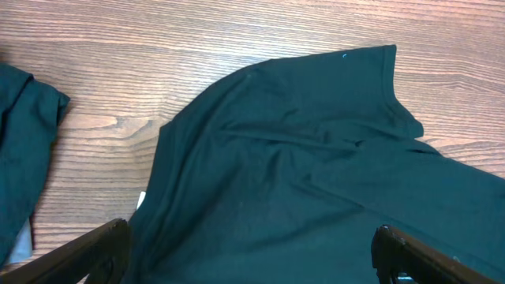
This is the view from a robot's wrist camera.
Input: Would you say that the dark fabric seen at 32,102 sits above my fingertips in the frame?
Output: yes
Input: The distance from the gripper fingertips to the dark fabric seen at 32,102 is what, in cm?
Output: 25.4
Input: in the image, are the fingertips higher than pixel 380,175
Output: no
